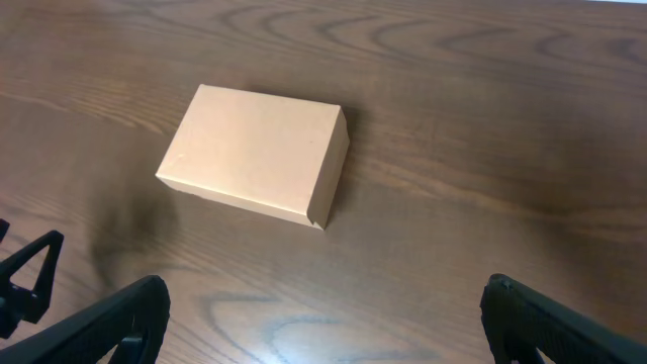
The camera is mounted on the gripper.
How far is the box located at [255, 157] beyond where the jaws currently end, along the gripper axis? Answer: That'd be 279 millimetres.
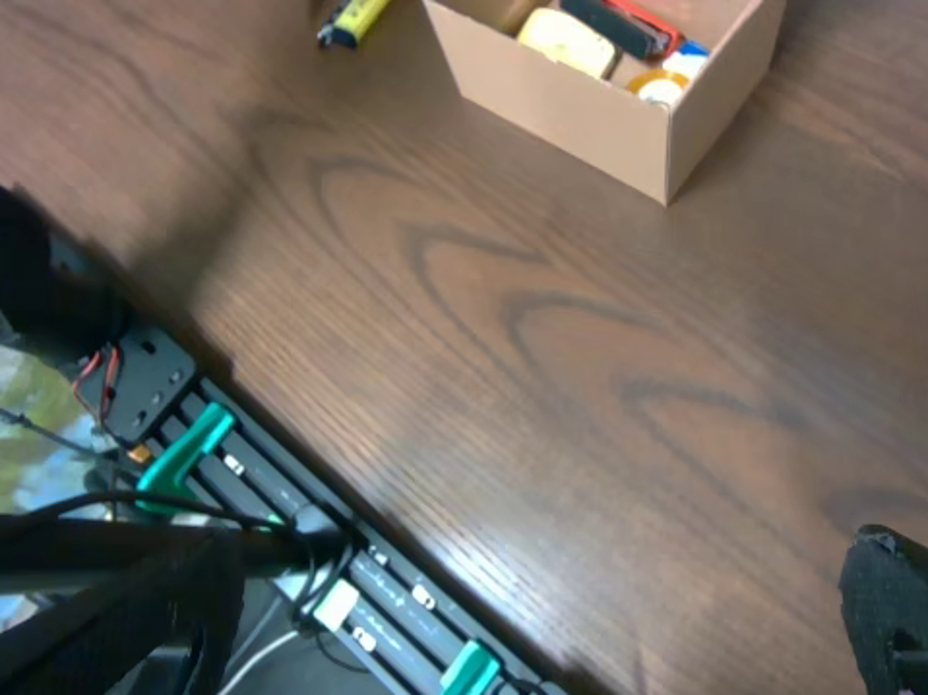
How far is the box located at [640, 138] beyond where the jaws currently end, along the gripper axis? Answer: That'd be 344 millimetres.
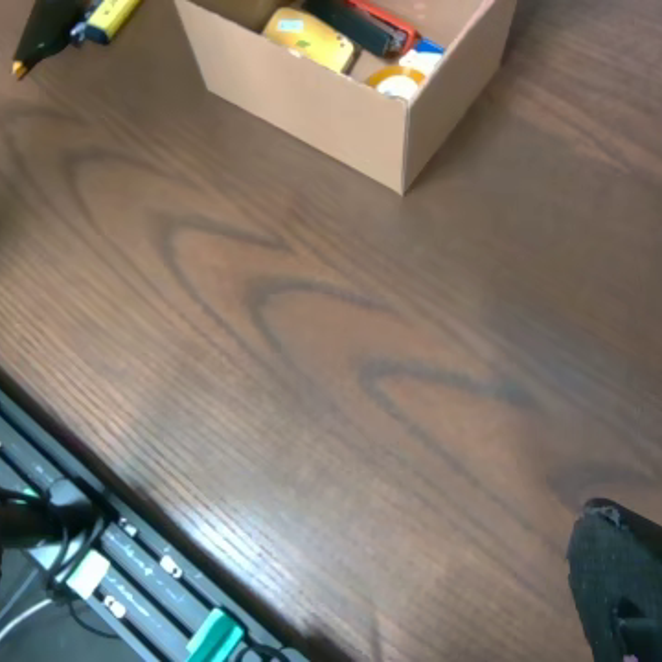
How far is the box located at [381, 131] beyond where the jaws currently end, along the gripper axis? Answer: That'd be 337 millimetres.
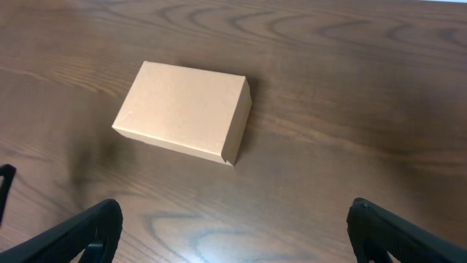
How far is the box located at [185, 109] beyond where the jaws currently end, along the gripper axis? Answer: That'd be 284 millimetres.
